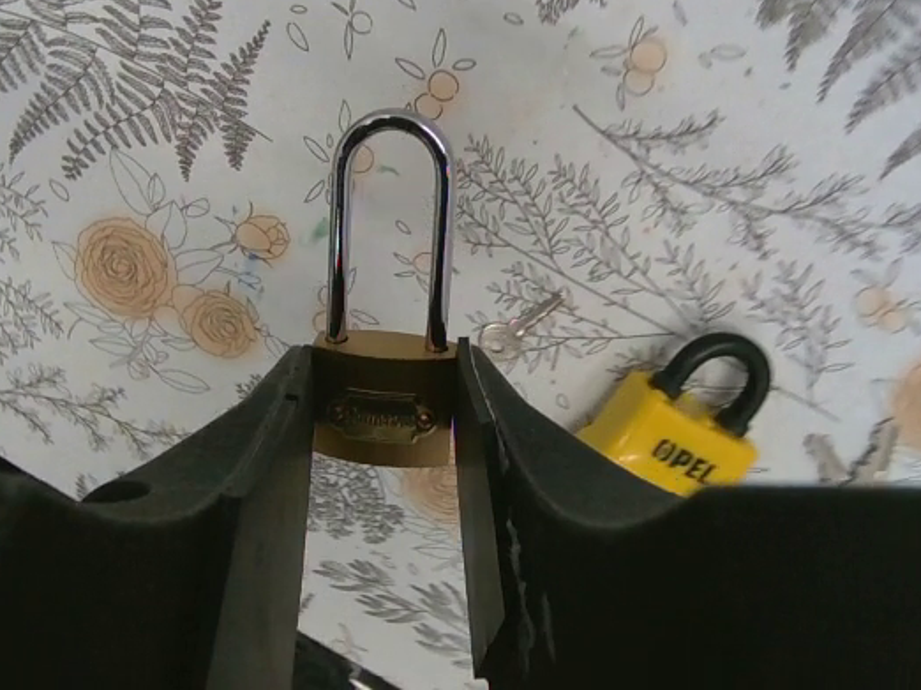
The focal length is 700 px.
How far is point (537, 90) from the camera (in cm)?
21.1
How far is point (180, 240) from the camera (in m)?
0.248
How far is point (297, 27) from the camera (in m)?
0.216
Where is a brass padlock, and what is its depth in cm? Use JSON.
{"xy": [383, 382], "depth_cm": 14.0}
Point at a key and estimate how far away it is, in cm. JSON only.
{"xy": [501, 337], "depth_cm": 24.0}
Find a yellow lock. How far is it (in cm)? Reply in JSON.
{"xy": [653, 429], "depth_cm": 21.4}
